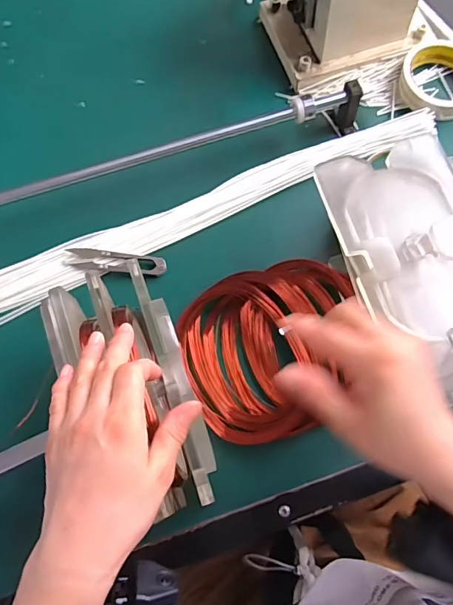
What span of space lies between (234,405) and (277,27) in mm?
463

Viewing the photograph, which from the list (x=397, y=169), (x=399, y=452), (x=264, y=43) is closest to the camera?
(x=399, y=452)

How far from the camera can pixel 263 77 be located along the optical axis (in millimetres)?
557

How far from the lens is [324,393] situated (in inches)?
9.52

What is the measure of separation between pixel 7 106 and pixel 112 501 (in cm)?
53.7

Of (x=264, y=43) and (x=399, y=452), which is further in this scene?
(x=264, y=43)

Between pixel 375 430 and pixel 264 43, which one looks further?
pixel 264 43

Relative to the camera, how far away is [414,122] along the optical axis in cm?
49.0

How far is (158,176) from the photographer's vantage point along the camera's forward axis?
1.848 ft

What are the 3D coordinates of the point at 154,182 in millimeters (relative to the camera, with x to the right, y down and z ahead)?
(-89, -147, 567)

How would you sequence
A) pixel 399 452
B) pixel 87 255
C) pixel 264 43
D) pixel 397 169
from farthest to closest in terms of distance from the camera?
pixel 264 43, pixel 87 255, pixel 397 169, pixel 399 452

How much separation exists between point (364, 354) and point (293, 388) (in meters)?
0.046

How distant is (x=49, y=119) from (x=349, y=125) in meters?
0.370

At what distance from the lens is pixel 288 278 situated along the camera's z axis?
42.2cm

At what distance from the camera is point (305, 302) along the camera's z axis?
1.337ft

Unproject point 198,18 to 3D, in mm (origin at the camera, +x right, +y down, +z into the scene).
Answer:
(-33, -366, 604)

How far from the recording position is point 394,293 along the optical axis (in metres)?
0.338

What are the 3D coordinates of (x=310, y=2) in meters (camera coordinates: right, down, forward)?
(0.095, -0.325, 0.501)

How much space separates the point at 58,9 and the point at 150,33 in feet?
0.435

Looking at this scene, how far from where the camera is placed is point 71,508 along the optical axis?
232 mm

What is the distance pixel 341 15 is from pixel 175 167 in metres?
0.243

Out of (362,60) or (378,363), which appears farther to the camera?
(362,60)

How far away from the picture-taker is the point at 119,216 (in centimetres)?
57.2
